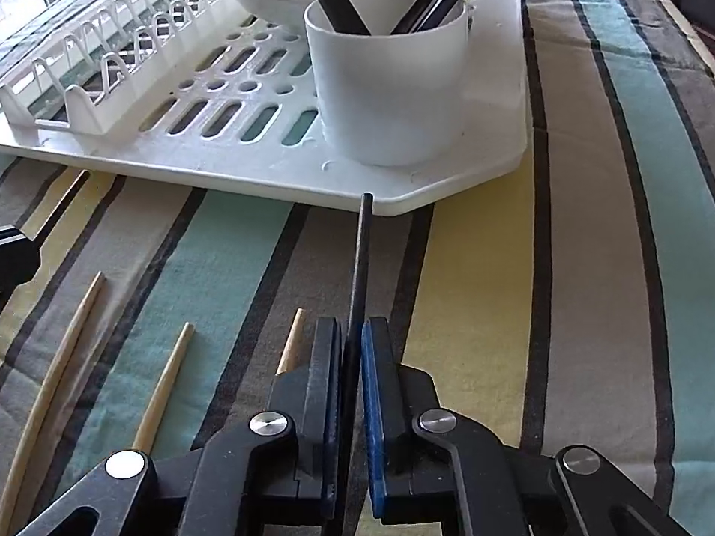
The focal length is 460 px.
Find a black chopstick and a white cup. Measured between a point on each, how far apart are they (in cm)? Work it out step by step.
Black chopstick: at (342, 16), depth ~ 18.8 cm
White cup: at (388, 93), depth ~ 17.0 cm
Difference in the image plane ~ 4.4 cm
Depth difference = 18.8 - 17.0 = 1.8 cm
Total distance = sqrt(difference in the image plane**2 + depth difference**2) = sqrt(4.4**2 + 1.8**2) = 4.8 cm
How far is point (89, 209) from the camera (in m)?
0.21
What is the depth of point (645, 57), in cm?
27.5
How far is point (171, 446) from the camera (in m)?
0.14
